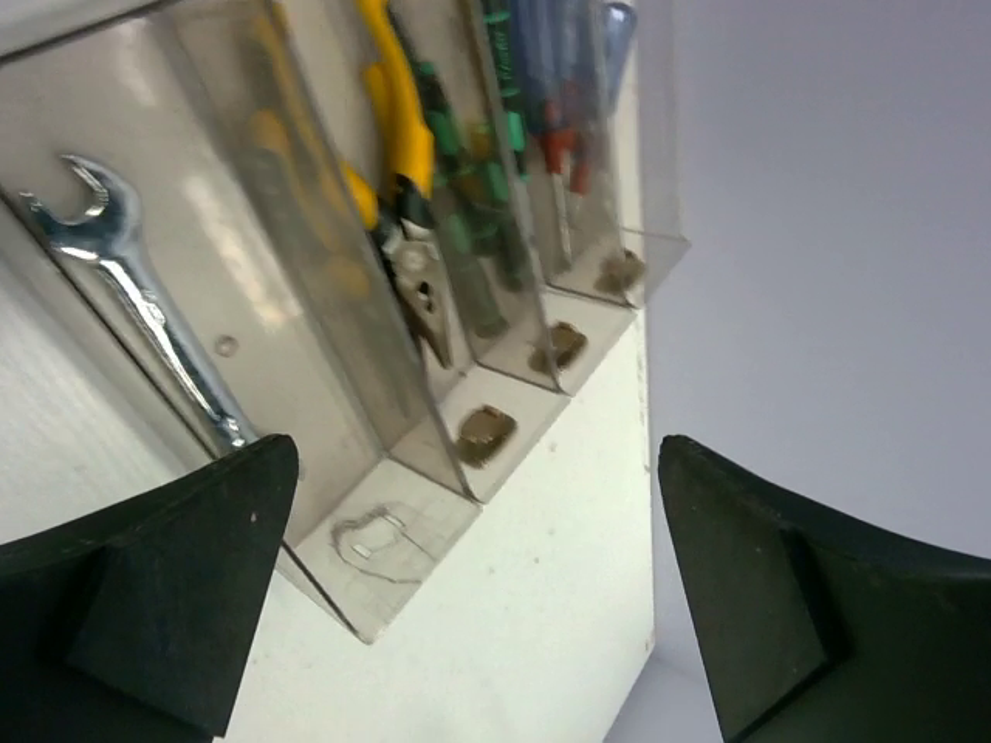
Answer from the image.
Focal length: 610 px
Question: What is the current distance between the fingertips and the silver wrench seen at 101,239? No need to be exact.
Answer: 0.14 m

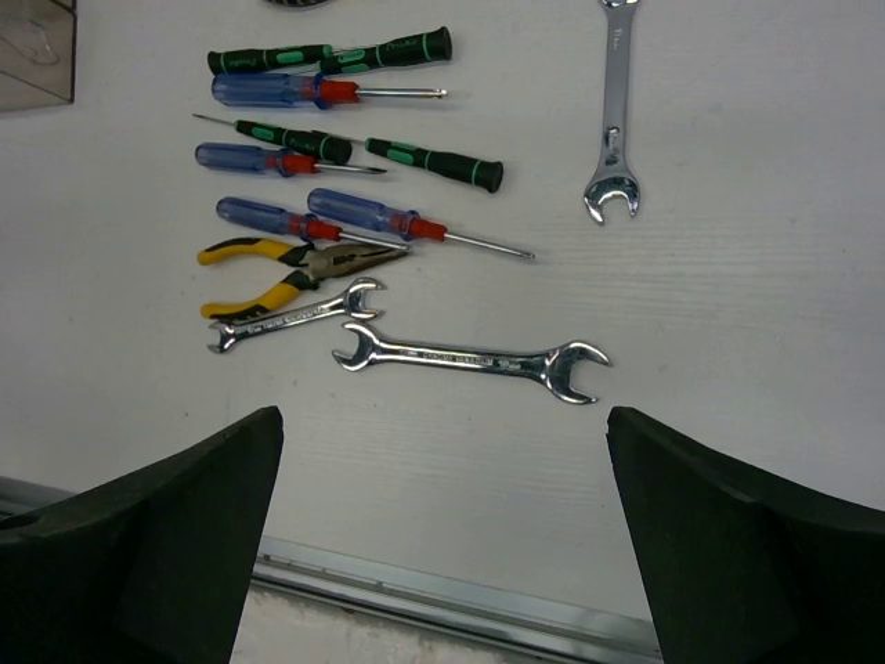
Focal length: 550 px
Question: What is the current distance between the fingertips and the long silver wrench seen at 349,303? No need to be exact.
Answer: 0.24 m

